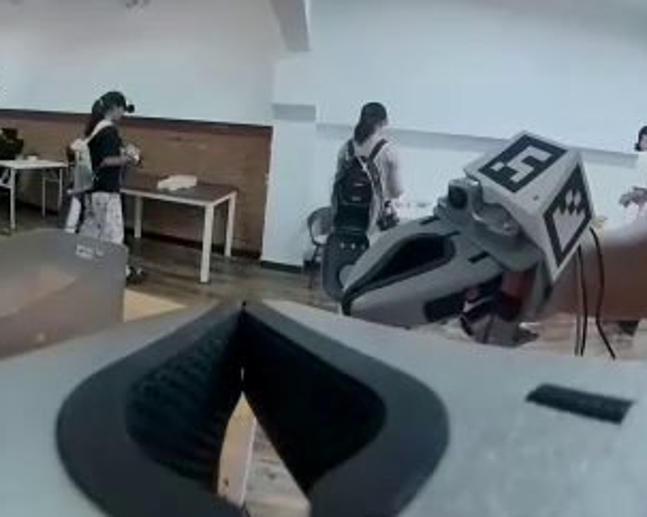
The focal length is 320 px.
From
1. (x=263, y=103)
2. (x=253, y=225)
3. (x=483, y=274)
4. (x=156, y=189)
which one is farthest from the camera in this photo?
(x=253, y=225)

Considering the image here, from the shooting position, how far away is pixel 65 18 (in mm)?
2337

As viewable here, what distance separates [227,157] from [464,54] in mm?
2630

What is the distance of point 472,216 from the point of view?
242mm

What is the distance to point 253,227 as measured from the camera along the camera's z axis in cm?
335.8

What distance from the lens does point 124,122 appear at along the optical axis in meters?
2.897

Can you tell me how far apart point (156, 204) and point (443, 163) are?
3.018 m

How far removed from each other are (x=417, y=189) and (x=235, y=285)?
76.47 inches

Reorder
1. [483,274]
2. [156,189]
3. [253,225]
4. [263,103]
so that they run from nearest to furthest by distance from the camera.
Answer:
[483,274]
[156,189]
[263,103]
[253,225]

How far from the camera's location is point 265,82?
284.6cm

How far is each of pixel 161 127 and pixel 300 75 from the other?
1625 mm

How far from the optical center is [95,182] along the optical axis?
187.9 centimetres

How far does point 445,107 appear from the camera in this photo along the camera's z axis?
293.7 centimetres

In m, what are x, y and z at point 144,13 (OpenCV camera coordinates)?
(-1.907, -2.635, 2.458)

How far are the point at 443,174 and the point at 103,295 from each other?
3209 millimetres

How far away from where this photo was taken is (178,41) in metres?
2.615

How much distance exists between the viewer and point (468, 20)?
2.623 meters

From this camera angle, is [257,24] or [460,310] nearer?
[460,310]

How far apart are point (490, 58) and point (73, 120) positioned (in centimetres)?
475.6

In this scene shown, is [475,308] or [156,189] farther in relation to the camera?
[156,189]

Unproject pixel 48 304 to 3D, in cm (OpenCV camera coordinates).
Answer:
(-37.1, 9.5, 36.5)

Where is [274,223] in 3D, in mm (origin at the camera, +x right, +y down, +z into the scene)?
(-469, -332, 3157)

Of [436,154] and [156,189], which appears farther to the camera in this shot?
[436,154]
